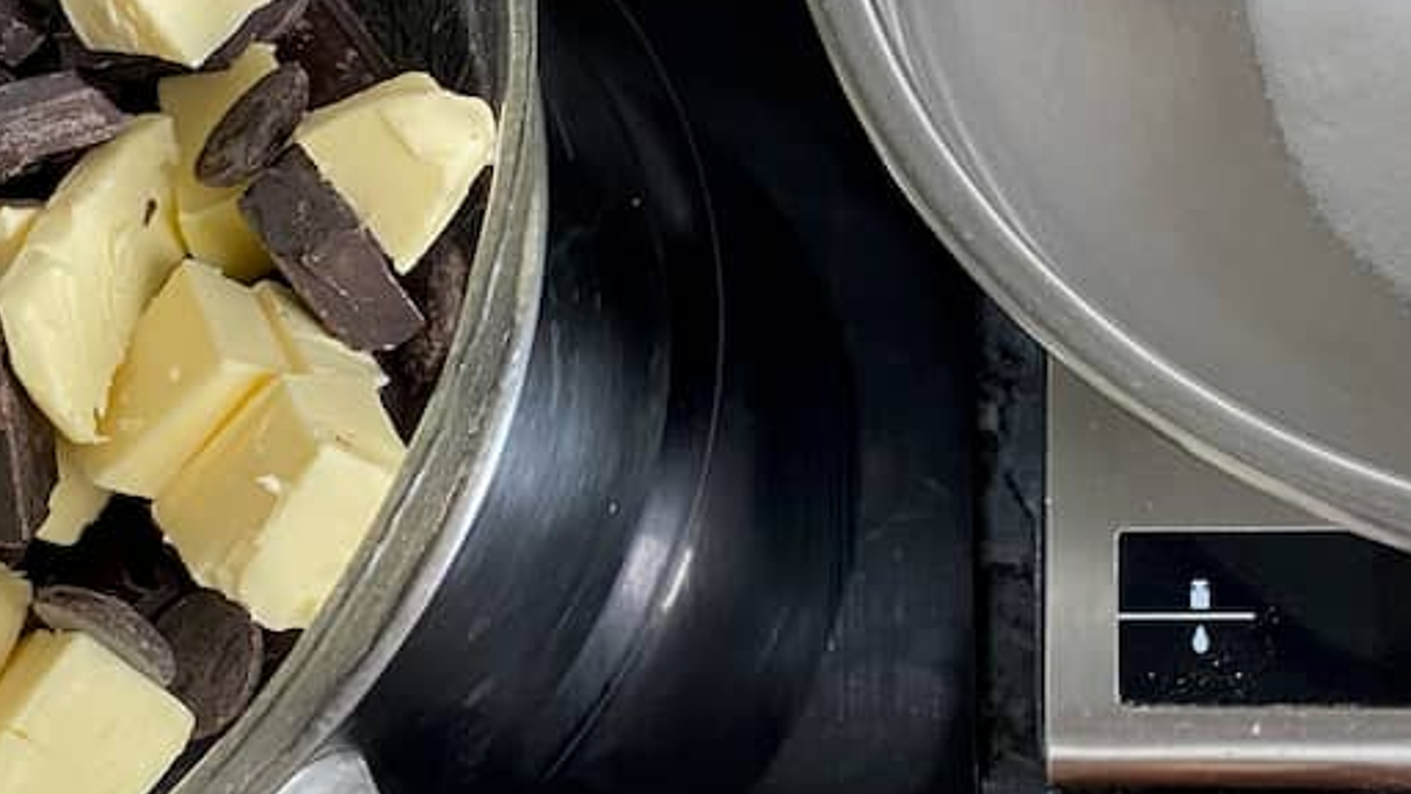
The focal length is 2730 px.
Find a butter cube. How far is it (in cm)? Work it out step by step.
Position in the image: (89, 277)
Edges: (48, 420), (147, 119)
Span in pixels = √((147 − 48)² + (420 − 119)²) = 317 px
Actual span ≈ 3.9 cm
Distance = focal length × actual span / span in pixels = 2730 × 3.9 / 317 = 33.6 cm
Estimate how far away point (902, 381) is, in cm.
41.1
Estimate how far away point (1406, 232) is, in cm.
38.4
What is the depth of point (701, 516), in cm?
40.5
